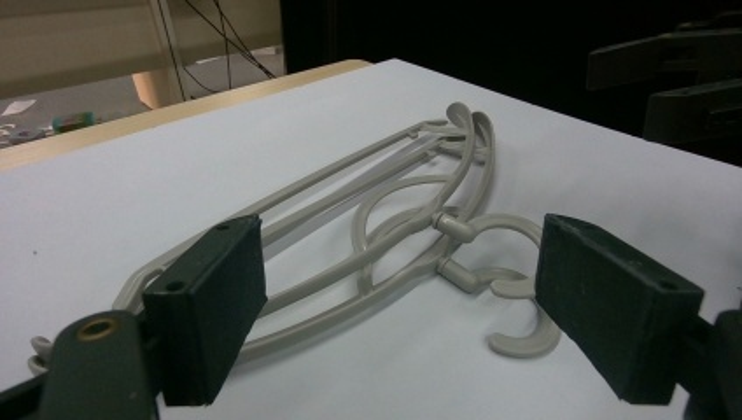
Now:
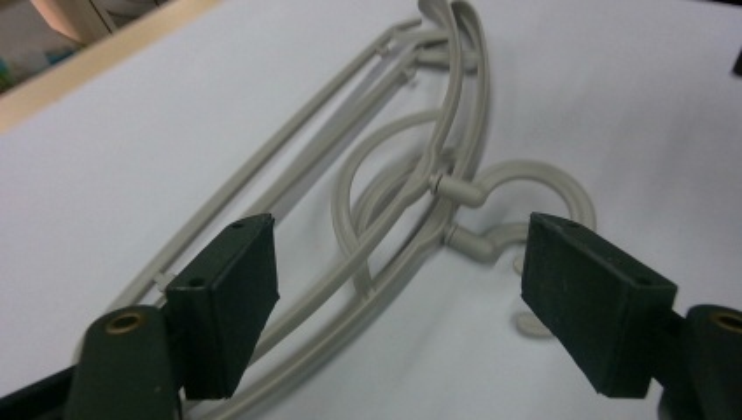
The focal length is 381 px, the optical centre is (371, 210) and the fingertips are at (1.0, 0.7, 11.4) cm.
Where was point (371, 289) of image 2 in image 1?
[371, 289]
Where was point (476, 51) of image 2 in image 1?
[487, 148]
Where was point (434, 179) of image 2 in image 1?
[436, 216]
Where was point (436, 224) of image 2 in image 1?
[433, 255]
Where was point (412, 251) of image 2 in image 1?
[410, 270]
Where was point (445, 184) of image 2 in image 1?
[444, 221]
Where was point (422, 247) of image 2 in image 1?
[419, 269]
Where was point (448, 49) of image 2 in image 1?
[464, 143]
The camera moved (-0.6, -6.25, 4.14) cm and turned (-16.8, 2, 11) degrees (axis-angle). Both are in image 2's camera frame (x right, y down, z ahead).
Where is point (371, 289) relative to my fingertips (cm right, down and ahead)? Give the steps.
Match in image 1: (371, 289)
Lens distortion: small
Corrected for the turn = (371, 289) rotated by (16.8, -2, -11) degrees = (362, 177)
Shift in y = 177 - 289 = -112 px
Pixels from centre = 177 - 210 = -33 px
Depth = (focal length · move down - pixels from centre · move ahead) / shift = (381 · (-6.25) - (-33) · 4.14) / (-112) = (-2381.25 - (-136.62)) / (-112) = -2244.63 / (-112) = 20.0 cm
Right of the camera = (x - centre x) · depth / focal length = (371 - 371) · 20.0 / 381 = 0.0 cm
Down from the camera = (y - centre y) · depth / focal length = (289 - 210) · 20.0 / 381 = 4.1 cm
From the fingertips = (right, down, depth) - fingertips = (0.0, 4.1, 20.0) - (1.0, 0.7, 11.4) = (-1.0, 3.4, 8.6) cm
Would the fingertips close on that exact spot? no
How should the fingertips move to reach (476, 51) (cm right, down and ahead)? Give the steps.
Match in image 1: (487, 148)
Lens distortion: small
Corrected for the turn = (487, 148) rotated by (16.8, -2, -11) degrees = (457, 3)
Shift in y = 3 - 51 = -48 px
Pixels from centre = 3 - 210 = -207 px
Depth = (focal length · move down - pixels from centre · move ahead) / shift = (381 · (-6.25) - (-207) · 4.14) / (-48) = (-2381.25 - (-856.98)) / (-48) = -1524.27 / (-48) = 31.8 cm
Right of the camera = (x - centre x) · depth / focal length = (476 - 371) · 31.8 / 381 = 8.8 cm
Down from the camera = (y - centre y) · depth / focal length = (51 - 210) · 31.8 / 381 = -13.3 cm
From the fingertips = (right, down, depth) - fingertips = (8.8, -13.3, 31.8) - (1.0, 0.7, 11.4) = (7.8, -14.0, 20.4) cm
Would the fingertips close on that exact spot? no
